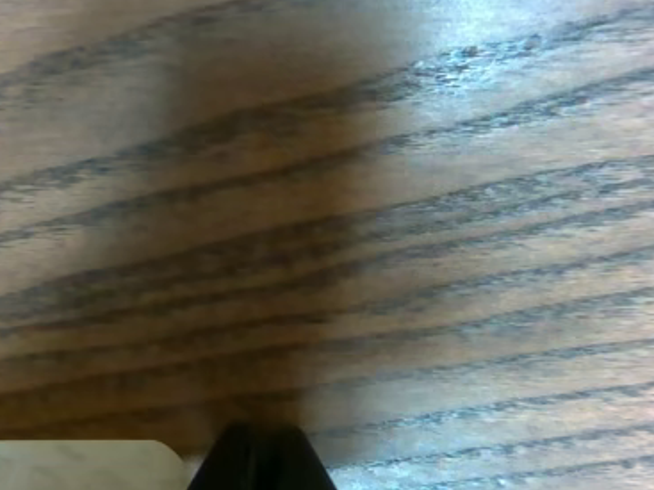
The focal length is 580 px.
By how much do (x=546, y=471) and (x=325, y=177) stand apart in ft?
0.198

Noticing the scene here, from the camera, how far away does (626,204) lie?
8.7cm

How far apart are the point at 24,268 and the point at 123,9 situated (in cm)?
4.3

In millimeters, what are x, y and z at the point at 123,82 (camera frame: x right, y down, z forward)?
(-29, -23, 81)

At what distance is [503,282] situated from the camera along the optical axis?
0.295ft

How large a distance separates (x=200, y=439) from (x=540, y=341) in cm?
5.7

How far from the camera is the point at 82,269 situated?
8.8cm

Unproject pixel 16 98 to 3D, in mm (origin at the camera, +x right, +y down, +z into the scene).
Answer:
(-46, -22, 81)

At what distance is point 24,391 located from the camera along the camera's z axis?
93 mm

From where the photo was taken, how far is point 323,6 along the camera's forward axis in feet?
0.261

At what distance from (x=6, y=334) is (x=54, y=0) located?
5.3 cm

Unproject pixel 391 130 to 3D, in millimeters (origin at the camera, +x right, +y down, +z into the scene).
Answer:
(9, -16, 84)

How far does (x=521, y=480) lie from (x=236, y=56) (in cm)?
8.1

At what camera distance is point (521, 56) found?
0.082 metres

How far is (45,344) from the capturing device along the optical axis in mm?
91

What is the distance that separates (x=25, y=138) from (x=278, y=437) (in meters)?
0.061

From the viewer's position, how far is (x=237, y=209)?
0.086 meters

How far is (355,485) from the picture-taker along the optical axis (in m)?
0.098
